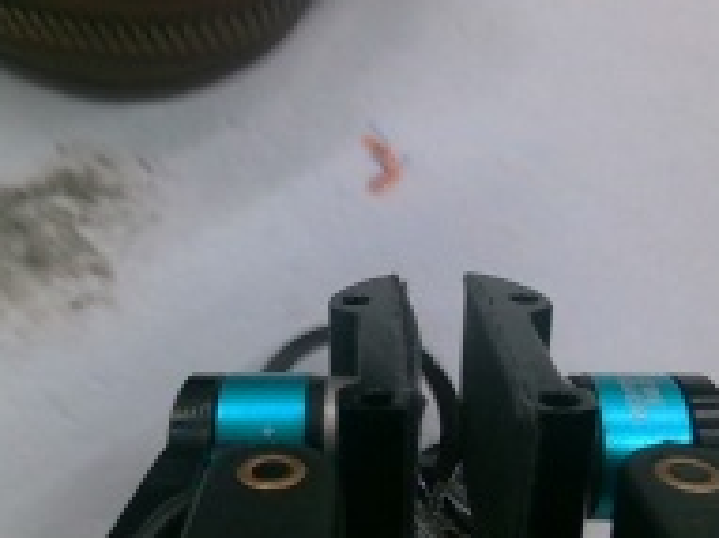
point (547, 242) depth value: 13.6 cm
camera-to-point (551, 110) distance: 15.0 cm
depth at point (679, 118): 15.4 cm
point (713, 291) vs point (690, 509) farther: point (713, 291)
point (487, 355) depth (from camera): 9.2 cm
